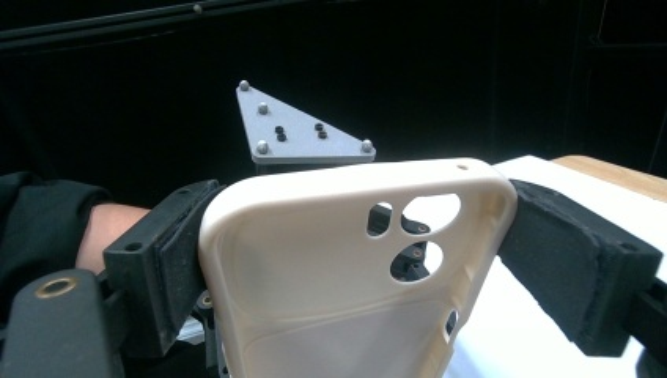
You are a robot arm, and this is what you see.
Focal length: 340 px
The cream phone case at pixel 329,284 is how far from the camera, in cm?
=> around 9.1 cm
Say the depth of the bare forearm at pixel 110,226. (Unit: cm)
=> around 27.0 cm
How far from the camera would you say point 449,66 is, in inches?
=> around 48.6 in
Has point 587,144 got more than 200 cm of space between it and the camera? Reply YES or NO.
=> NO
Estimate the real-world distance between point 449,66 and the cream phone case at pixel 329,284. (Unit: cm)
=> around 130.6 cm
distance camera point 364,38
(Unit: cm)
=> around 108.4 cm
